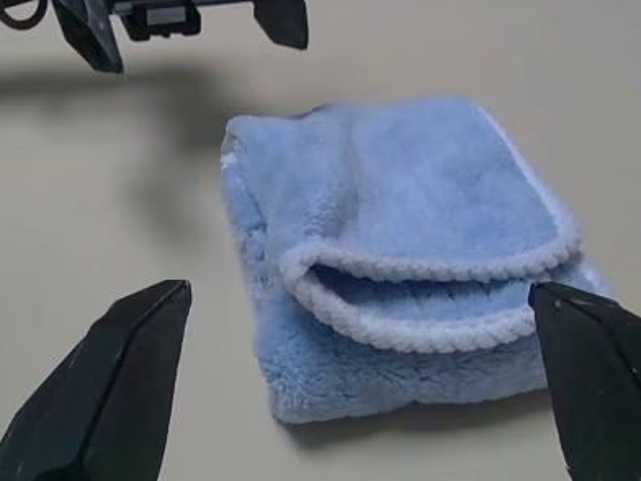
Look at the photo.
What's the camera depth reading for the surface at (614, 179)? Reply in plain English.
Approximately 34.0 centimeters.
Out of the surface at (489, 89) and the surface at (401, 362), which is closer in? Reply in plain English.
The surface at (401, 362), by the look of it.
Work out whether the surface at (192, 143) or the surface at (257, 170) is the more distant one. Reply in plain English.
I'd go with the surface at (192, 143).
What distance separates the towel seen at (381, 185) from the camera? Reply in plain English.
25.0 centimeters, roughly.
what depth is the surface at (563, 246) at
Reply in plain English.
The depth is 21.7 centimeters.
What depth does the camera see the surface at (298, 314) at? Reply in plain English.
Looks like 19.5 centimeters.
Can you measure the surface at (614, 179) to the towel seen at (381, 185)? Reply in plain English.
About 15.7 centimeters apart.
